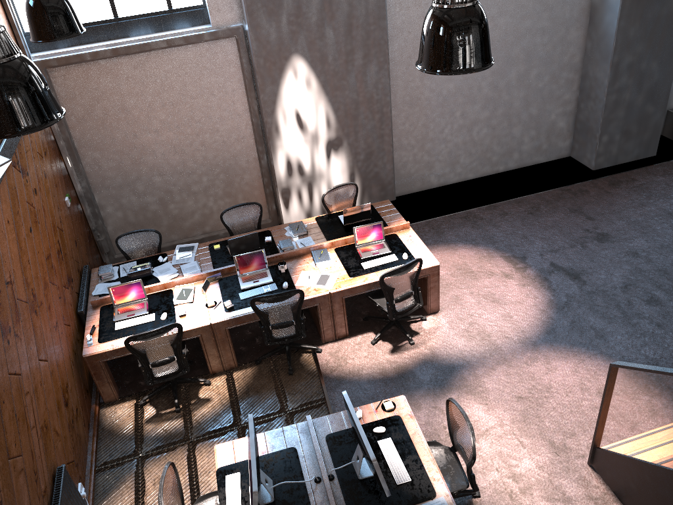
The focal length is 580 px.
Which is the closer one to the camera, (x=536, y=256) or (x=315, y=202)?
(x=536, y=256)

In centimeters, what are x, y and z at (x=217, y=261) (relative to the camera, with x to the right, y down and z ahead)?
(-152, 11, 742)

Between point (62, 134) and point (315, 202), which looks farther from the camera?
point (315, 202)

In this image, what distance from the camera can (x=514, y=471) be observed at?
5.37 metres

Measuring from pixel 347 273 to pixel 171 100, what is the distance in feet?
11.6

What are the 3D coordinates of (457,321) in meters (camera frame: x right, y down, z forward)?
(1.47, 0.85, 7.13)

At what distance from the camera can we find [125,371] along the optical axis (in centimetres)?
697

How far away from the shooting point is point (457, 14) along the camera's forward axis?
308 cm

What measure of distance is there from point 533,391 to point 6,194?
18.2 ft

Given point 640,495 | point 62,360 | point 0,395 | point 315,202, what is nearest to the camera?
point 0,395

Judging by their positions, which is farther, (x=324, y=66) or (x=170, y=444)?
(x=324, y=66)

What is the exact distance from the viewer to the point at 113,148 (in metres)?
8.15

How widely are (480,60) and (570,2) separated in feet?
23.0

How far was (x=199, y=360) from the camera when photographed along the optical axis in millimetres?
7016

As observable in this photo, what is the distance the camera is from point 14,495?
4.11 meters

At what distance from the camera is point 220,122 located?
330 inches

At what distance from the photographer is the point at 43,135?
7.22 metres

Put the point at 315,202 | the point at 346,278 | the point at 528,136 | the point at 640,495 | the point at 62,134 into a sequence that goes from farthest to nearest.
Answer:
the point at 528,136, the point at 315,202, the point at 62,134, the point at 346,278, the point at 640,495

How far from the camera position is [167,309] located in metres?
6.69

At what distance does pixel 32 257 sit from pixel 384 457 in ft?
12.7

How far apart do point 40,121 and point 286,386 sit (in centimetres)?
431

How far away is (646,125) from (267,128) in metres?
6.40

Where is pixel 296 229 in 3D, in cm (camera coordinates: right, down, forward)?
(-54, -31, 779)
